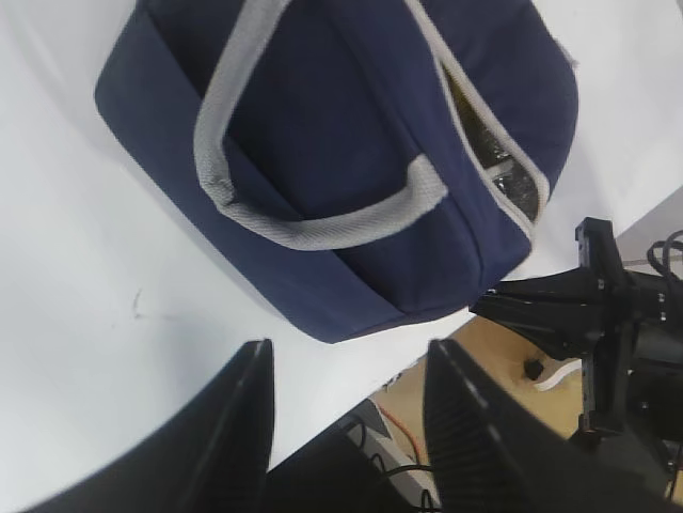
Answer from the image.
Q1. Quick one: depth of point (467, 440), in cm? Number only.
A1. 8.8

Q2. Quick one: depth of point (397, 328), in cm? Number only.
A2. 45.2

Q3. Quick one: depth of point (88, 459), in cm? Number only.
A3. 33.6

